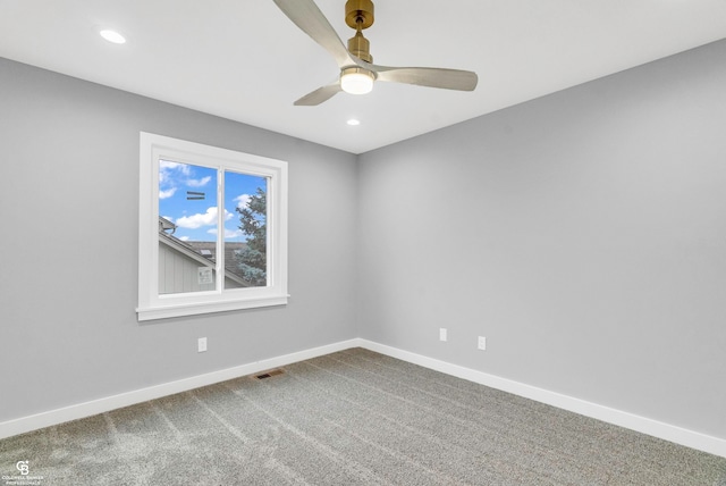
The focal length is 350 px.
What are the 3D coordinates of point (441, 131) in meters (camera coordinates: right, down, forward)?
(0.81, -1.15, 3.65)

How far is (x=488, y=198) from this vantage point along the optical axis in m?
3.28

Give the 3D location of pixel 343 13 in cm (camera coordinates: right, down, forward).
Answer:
(-10, -121, 186)

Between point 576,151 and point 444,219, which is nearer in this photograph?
point 576,151

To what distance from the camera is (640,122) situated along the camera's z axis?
2.43 metres

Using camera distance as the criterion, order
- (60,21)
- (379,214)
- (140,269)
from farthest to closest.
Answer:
(379,214), (140,269), (60,21)

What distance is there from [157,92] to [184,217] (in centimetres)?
108

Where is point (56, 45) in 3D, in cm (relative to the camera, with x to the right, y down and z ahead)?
(-190, -122, 219)

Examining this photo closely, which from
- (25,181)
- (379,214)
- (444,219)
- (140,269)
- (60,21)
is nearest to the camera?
(60,21)

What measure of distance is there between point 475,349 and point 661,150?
6.90 ft

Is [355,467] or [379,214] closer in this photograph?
[355,467]

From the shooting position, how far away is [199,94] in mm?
2854

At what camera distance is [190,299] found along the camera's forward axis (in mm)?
3166

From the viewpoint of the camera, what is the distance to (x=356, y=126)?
3.56 meters

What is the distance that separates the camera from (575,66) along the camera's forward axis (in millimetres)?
2426

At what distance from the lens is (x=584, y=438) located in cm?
231

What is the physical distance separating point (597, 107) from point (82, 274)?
3996 mm

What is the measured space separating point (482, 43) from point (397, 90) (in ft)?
2.52

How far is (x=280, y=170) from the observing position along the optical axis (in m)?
3.79

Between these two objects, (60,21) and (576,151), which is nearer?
(60,21)

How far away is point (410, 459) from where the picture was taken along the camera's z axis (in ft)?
6.87

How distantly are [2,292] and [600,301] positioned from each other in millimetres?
4114

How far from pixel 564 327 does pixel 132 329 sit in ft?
11.2
